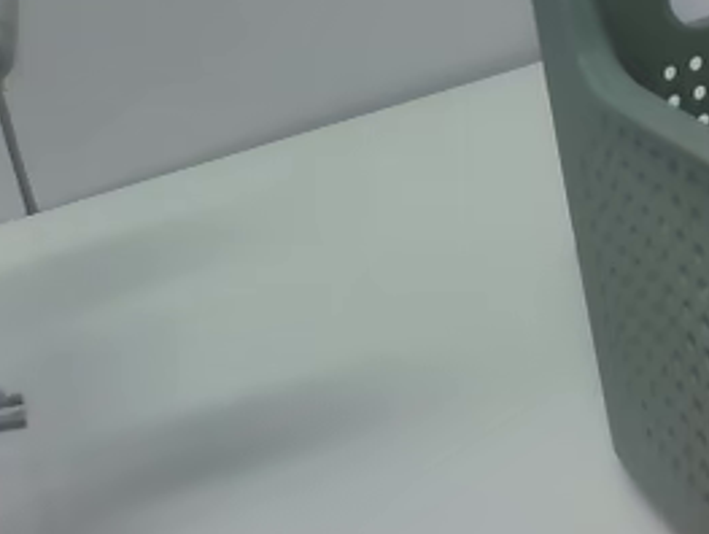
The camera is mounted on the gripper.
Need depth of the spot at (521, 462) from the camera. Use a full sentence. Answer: Measured from the camera, the spot at (521, 462) is 0.591 metres away.
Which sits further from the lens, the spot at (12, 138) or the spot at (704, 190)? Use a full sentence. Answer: Seen from the camera, of the spot at (704, 190) and the spot at (12, 138) the further one is the spot at (12, 138).
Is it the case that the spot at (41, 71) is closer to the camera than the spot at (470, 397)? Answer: No.
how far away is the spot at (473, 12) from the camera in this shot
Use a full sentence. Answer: The spot at (473, 12) sits 0.935 metres from the camera.
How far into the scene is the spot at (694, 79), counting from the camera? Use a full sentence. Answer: Looking through the camera, the spot at (694, 79) is about 0.561 metres away.
